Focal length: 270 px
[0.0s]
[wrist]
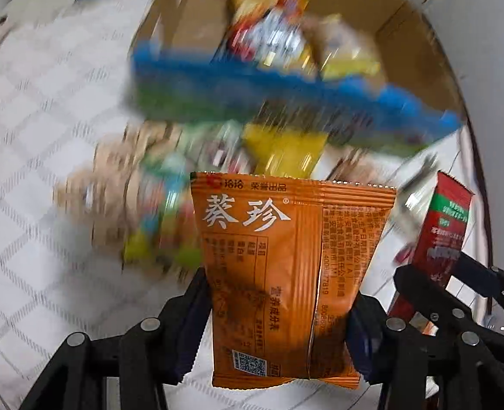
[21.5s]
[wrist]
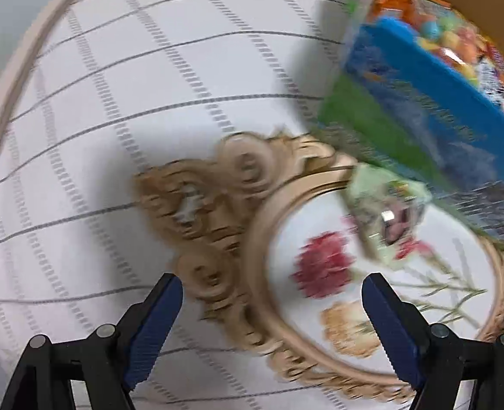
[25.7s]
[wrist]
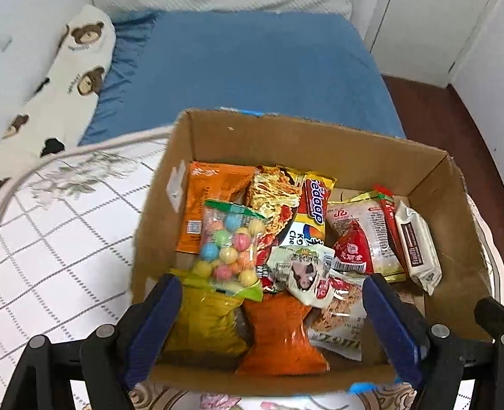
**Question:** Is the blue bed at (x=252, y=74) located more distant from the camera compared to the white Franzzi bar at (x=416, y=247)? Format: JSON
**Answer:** {"result": true}

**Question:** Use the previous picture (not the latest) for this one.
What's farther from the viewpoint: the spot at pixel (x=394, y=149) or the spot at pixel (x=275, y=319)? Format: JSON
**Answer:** {"result": "spot at pixel (x=275, y=319)"}

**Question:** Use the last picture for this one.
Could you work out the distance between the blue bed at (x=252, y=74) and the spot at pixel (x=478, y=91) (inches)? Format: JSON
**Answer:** {"result_in": 72.5}

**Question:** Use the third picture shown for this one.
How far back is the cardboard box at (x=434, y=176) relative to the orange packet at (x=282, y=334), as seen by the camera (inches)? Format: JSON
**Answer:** {"result_in": 3.4}

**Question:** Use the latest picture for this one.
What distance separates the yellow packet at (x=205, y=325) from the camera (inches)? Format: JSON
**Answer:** {"result_in": 9.0}

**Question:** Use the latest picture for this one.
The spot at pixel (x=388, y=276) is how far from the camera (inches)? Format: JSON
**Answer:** {"result_in": 10.9}

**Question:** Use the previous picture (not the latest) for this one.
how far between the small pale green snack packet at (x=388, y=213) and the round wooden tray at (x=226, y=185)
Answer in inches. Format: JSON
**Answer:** {"result_in": 4.1}

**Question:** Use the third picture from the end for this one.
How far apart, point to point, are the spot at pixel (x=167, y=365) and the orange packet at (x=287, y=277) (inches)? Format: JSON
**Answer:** {"result_in": 2.0}

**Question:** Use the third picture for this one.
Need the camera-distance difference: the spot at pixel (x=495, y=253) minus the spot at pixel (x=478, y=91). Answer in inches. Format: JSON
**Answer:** {"result_in": -40.8}

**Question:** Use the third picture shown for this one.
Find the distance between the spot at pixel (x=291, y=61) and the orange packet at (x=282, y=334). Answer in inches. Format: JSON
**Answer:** {"result_in": 41.5}

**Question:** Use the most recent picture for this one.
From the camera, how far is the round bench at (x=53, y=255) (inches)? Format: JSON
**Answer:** {"result_in": 10.1}

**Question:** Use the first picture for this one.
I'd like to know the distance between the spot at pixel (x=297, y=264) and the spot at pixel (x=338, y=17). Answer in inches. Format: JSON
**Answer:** {"result_in": 16.7}

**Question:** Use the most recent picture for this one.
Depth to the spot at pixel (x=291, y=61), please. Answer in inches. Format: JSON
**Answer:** {"result_in": 38.6}

